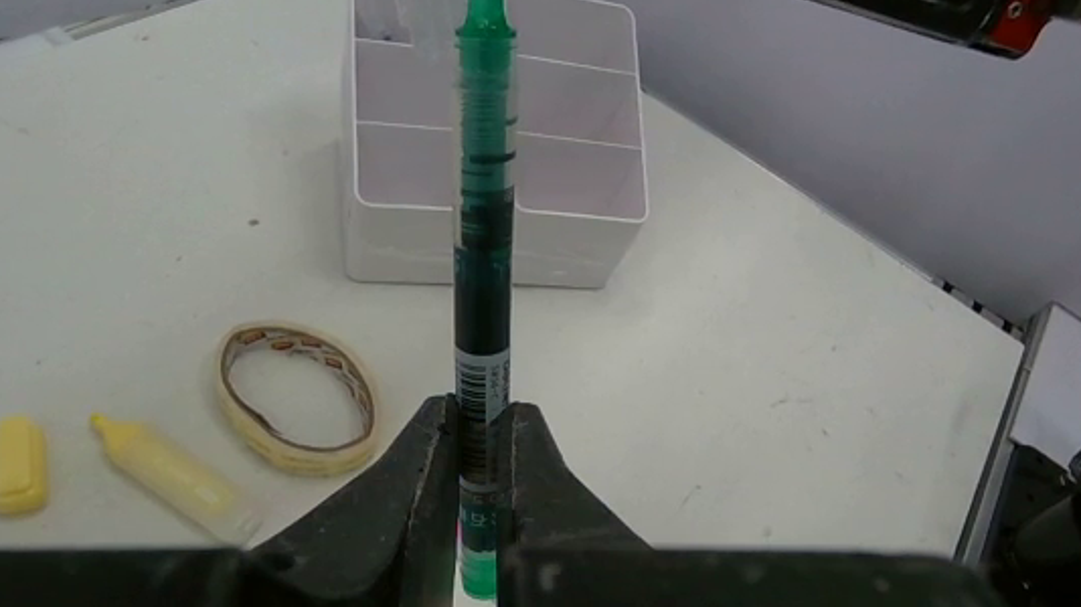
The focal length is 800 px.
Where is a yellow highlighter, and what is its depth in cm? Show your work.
Pixel: (167, 470)
Opposite edges: (92, 416), (253, 533)
Apparent size = √((253 − 92)² + (533 − 416)²) = 199 px
Physical size ≈ 10.2 cm
Depth = focal length × physical size / apparent size = 800 × 10.2 / 199 = 41.0 cm
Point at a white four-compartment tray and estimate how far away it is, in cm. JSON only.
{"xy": [579, 160], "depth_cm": 52.6}
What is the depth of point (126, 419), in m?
0.413
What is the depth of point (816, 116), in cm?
71.6
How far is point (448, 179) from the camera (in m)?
0.517
